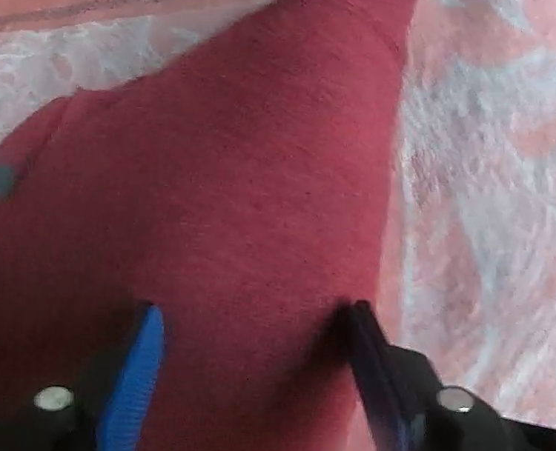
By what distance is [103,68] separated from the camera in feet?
0.923

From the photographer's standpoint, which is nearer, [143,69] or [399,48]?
[399,48]

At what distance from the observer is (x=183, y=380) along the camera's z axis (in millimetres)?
118

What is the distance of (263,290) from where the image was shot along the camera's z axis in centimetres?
12.6

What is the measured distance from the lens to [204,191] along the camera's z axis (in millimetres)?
137

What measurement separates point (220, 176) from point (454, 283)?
0.096m

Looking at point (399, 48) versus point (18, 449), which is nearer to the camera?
point (18, 449)

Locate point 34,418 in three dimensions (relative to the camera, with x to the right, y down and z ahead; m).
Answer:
(-0.044, 0.036, 0.069)

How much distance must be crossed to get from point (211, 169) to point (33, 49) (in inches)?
11.91

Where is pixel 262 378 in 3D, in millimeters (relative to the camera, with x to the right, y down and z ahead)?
(-4, 41, 118)

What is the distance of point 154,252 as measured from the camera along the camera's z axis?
13.3 cm

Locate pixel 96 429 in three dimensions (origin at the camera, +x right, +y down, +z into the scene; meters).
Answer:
(-0.032, 0.037, 0.071)

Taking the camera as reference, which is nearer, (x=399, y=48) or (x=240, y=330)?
(x=240, y=330)

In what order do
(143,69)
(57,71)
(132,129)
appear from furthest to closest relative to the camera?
(57,71) → (143,69) → (132,129)

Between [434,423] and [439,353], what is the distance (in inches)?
3.51

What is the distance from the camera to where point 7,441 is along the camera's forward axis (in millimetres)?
62

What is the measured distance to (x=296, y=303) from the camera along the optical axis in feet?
0.411

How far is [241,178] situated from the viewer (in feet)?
0.448

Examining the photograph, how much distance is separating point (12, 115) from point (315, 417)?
32.2 centimetres

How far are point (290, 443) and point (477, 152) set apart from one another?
0.443 feet

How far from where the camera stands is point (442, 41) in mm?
198

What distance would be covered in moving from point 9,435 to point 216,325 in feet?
0.220

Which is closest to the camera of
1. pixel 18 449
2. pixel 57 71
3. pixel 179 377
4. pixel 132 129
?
pixel 18 449
